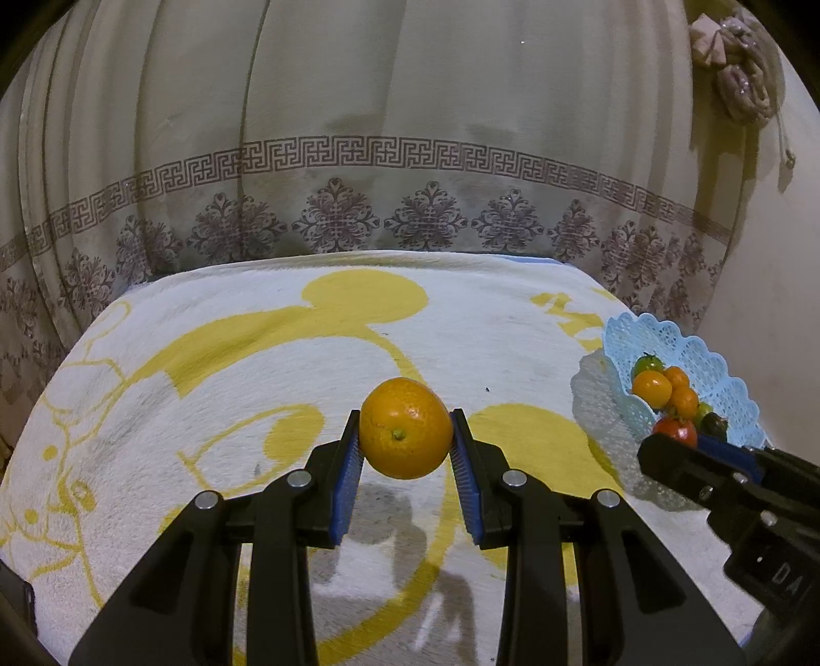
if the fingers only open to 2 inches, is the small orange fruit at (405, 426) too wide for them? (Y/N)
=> N.
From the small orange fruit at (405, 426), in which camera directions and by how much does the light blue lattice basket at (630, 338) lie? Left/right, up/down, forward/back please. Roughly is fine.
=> 10 inches to the right, then 1 inch up, then 7 inches forward.
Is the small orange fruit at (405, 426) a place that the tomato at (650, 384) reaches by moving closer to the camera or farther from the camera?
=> Closer.
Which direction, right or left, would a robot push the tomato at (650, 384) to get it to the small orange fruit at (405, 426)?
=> Left.
